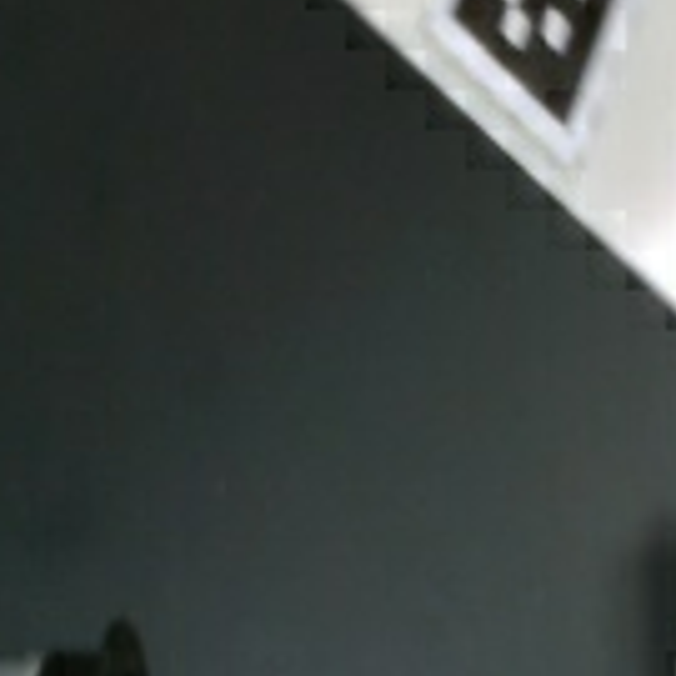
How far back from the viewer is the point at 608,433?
15.1 centimetres

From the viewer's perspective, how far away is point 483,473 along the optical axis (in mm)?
156

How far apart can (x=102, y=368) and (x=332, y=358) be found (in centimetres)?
4.5

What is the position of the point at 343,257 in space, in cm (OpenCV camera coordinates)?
(0.1, -0.9, 15.0)

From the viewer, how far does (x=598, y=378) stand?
0.149m

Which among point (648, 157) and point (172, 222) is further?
point (172, 222)

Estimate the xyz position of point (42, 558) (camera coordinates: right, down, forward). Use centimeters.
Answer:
(-5.9, 2.5, 17.1)

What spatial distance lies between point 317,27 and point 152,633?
8.0cm

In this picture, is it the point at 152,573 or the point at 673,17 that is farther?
the point at 152,573

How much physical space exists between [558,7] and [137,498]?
0.335 feet

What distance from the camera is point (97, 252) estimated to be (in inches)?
6.13

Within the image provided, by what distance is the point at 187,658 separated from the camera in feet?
0.567

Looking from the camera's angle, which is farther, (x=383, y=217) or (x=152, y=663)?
(x=152, y=663)

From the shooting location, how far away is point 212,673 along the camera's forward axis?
173 millimetres

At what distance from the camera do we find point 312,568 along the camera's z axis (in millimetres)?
165

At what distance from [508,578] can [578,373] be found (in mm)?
29

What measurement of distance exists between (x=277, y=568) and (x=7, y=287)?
2.35 inches

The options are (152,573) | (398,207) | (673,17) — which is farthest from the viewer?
(152,573)

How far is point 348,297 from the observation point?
0.152 meters

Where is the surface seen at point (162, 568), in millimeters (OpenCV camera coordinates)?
(-35, 26, 169)

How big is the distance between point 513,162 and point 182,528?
78 millimetres

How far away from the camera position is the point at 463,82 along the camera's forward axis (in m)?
0.111

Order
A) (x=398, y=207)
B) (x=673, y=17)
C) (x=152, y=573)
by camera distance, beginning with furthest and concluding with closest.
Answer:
(x=152, y=573), (x=398, y=207), (x=673, y=17)
